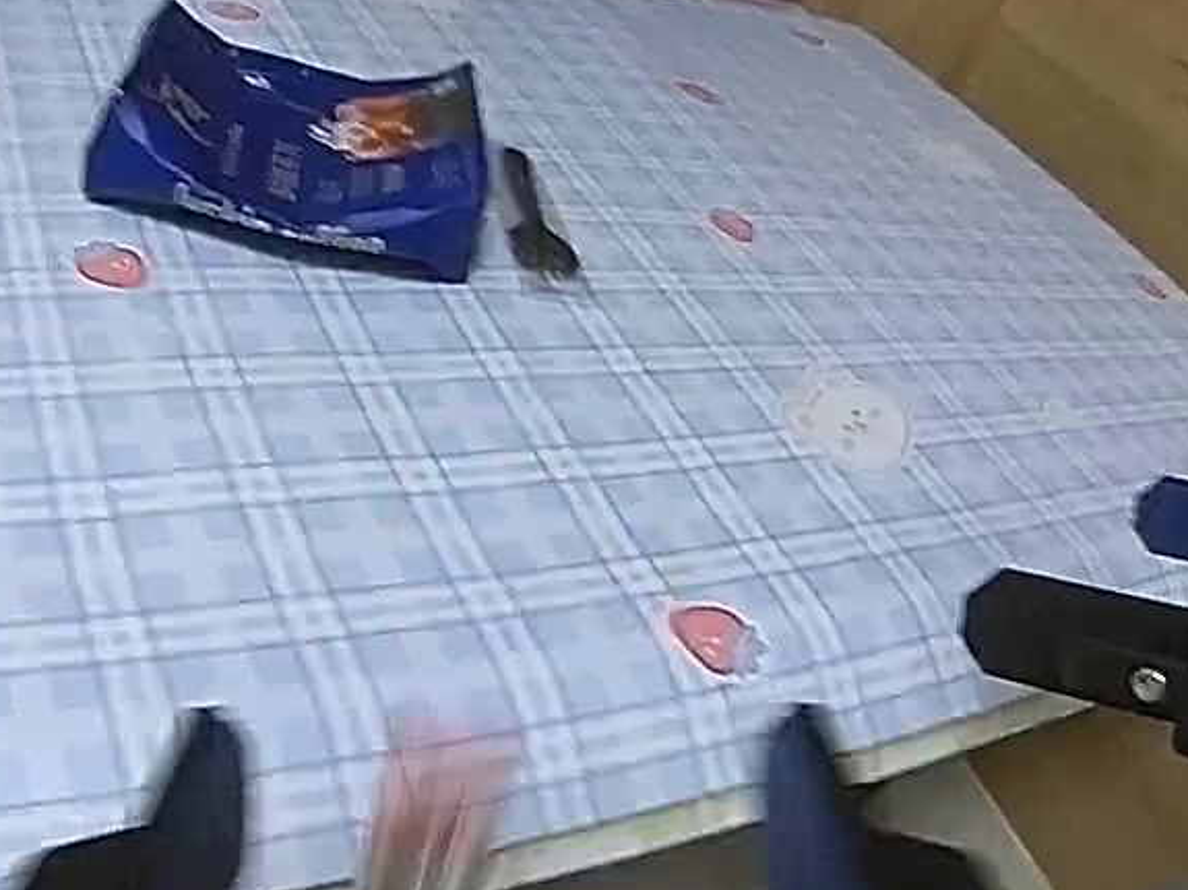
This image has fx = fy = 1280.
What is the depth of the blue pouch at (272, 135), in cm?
46.7
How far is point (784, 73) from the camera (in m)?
0.806
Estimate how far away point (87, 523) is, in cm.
33.2
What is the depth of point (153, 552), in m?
0.330
